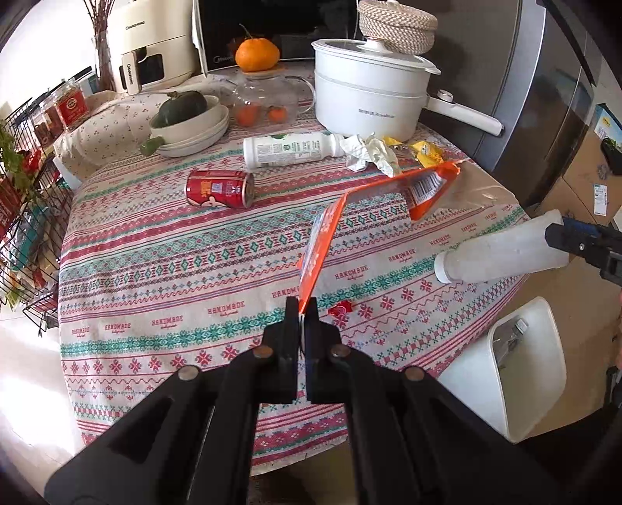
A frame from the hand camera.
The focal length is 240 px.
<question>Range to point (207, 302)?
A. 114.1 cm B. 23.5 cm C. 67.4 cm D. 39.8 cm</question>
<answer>B</answer>
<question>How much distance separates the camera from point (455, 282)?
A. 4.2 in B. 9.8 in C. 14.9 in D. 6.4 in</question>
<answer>B</answer>
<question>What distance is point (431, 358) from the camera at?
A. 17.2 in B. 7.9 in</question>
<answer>B</answer>
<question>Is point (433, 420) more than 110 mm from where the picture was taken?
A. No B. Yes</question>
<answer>A</answer>
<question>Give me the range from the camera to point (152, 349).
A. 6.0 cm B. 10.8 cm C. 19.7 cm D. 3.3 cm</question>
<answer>C</answer>
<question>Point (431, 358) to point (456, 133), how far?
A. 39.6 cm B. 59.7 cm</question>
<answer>B</answer>
